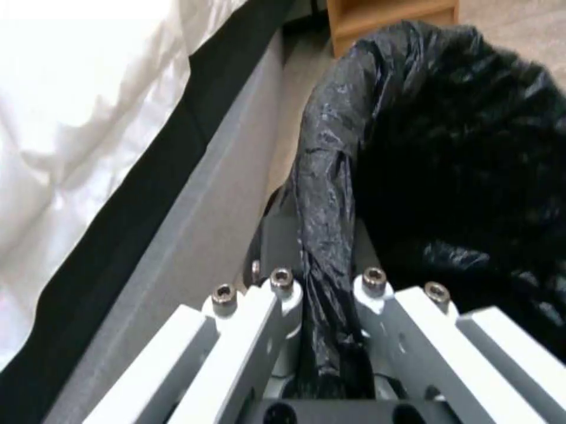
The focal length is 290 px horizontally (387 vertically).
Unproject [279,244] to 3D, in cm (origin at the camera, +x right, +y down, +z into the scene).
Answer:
(-0.1, 0.9, 10.8)

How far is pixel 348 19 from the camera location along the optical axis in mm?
1077

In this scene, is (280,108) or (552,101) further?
(280,108)

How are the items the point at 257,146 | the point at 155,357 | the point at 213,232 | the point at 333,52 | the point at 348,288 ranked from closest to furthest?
the point at 155,357 → the point at 348,288 → the point at 213,232 → the point at 257,146 → the point at 333,52

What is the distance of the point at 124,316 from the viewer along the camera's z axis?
368 mm

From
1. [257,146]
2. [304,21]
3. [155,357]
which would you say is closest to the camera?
[155,357]

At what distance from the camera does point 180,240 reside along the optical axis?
441mm

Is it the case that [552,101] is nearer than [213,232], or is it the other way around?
[552,101]

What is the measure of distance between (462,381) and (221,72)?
0.604m

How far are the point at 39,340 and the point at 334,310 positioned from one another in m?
0.338

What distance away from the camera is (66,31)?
0.254 m

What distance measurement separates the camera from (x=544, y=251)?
17.9 cm

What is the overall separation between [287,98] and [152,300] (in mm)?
742

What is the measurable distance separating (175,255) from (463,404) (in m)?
0.423

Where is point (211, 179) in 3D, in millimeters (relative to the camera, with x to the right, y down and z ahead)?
(-128, -44, 512)

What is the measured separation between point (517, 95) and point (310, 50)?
1128 mm

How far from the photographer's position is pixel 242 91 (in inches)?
26.59

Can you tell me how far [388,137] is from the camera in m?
0.155

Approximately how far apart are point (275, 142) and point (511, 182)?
2.285 ft

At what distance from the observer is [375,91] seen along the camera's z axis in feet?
0.451

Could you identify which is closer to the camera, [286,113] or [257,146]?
[257,146]

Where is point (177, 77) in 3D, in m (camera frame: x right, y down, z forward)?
(-0.145, -0.138, 0.393)

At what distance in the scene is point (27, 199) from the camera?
0.788ft
